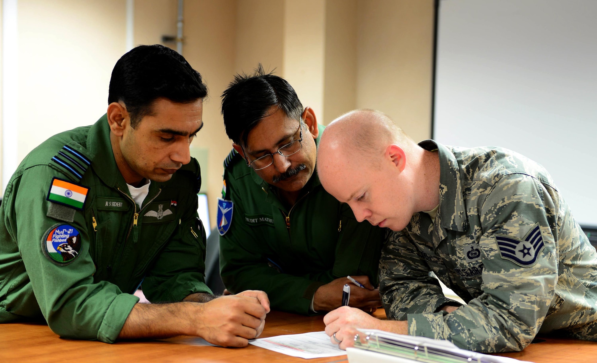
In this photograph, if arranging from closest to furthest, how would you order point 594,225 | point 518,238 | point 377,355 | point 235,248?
point 377,355
point 518,238
point 235,248
point 594,225

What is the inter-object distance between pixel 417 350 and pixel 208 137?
4267mm

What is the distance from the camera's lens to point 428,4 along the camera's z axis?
4.43 meters

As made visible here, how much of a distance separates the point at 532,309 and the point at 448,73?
131 inches

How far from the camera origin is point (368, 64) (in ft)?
15.6

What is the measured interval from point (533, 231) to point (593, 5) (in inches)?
124

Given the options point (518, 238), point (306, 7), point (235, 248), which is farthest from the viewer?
point (306, 7)

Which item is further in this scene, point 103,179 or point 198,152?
point 198,152

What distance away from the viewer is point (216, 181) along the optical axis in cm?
523

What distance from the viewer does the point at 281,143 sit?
200 centimetres

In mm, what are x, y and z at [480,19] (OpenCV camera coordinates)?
(1466, -1303, 4211)

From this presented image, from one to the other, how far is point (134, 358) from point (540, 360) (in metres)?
1.06

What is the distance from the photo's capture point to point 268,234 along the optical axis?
2242 mm

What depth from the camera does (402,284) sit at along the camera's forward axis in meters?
1.76

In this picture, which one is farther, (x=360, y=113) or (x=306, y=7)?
(x=306, y=7)

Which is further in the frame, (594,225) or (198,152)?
(198,152)

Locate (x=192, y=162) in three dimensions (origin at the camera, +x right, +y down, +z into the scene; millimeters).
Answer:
(-419, -75, 2068)

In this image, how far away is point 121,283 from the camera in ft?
6.14

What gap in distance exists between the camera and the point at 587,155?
383 cm

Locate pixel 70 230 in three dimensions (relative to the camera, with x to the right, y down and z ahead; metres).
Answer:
(-0.67, 0.14, 1.54)

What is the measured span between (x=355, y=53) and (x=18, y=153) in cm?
296

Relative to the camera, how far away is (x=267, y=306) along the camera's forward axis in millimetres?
1573

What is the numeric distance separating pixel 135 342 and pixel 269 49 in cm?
401
